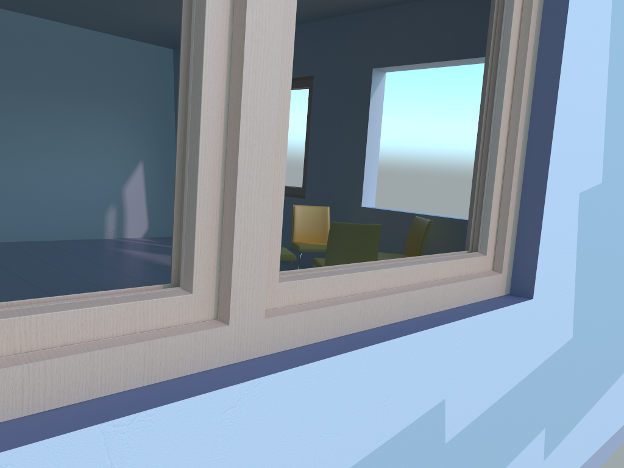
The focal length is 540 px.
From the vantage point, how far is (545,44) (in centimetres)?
142

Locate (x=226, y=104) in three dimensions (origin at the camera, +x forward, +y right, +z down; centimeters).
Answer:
(79, -13, -19)

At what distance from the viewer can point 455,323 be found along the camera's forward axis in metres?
1.18

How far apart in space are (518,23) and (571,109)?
29 centimetres

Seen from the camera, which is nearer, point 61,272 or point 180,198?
point 180,198

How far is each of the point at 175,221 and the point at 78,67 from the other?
643 cm

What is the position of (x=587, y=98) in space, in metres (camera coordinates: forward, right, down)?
(1.56, 0.79, -0.39)

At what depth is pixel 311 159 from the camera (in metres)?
5.51

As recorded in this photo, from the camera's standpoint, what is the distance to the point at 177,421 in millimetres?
690

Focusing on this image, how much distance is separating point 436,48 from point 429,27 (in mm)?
197

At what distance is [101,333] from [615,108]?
5.64ft

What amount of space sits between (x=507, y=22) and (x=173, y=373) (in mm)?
1182

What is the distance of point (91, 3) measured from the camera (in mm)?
5347

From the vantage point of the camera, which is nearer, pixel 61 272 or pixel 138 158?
pixel 61 272

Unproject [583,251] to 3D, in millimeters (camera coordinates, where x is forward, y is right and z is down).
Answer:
(1706, 857, 55)

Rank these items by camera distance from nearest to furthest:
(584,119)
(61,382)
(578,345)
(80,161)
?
(61,382)
(584,119)
(578,345)
(80,161)

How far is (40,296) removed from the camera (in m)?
3.81

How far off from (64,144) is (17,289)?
9.21 feet

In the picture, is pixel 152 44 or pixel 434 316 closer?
pixel 434 316

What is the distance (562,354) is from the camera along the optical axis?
1.70 metres

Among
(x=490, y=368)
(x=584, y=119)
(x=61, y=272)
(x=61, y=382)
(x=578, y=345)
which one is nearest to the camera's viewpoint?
(x=61, y=382)

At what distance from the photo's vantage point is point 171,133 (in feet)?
23.8

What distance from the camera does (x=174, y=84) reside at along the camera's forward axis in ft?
23.9
